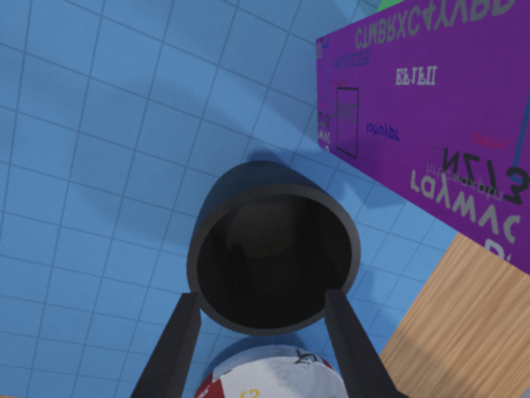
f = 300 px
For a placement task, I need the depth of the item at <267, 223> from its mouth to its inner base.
about 6 cm
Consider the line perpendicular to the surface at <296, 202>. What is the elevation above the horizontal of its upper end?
about 90°
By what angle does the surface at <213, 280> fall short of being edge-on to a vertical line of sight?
about 3°
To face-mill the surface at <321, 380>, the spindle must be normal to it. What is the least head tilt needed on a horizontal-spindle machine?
about 53°
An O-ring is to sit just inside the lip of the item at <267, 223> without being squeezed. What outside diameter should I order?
about 7 cm
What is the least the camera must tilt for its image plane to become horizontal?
about 23°
